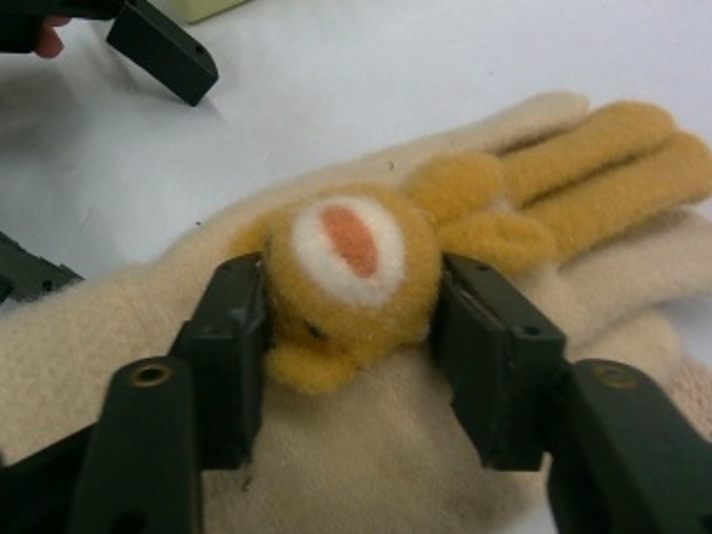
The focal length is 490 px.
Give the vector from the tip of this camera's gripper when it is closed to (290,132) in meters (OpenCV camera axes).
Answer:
(-0.024, -0.058, 0.071)

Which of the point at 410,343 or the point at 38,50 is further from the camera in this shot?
the point at 38,50

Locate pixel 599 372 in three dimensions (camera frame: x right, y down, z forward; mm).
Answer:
(33, 14, 68)

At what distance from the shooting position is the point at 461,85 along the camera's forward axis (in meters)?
0.194

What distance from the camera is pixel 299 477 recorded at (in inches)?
3.63

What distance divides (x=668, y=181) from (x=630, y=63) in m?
0.093

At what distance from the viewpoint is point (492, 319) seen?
75 millimetres

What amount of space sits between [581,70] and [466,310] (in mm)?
161

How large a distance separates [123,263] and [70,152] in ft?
0.199

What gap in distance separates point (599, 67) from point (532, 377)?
6.83 inches

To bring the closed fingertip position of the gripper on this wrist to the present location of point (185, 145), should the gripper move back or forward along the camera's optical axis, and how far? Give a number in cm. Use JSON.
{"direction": "forward", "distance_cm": 6.8}

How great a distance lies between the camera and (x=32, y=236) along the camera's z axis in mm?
160

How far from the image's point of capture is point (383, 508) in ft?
0.310

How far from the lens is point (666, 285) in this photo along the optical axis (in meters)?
0.112

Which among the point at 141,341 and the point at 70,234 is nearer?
the point at 141,341

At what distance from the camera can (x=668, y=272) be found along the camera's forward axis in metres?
0.120

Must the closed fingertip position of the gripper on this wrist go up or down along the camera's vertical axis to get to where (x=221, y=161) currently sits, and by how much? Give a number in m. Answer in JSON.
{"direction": "up", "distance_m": 0.046}

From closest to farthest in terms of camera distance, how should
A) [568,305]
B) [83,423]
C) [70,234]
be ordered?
1. [83,423]
2. [568,305]
3. [70,234]

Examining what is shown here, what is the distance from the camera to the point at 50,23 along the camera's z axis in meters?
0.169

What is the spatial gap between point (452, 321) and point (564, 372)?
0.066 feet

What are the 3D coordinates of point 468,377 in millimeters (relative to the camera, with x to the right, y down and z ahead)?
(18, 18, 79)

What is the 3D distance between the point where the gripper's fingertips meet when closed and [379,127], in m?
0.093

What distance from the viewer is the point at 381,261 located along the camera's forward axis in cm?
9.3

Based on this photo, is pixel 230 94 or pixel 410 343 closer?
pixel 410 343

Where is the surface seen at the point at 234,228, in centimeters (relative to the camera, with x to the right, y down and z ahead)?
(-2.6, -0.8, 10.1)

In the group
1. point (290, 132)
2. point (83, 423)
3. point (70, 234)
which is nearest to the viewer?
point (83, 423)

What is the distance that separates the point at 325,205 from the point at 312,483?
0.179ft
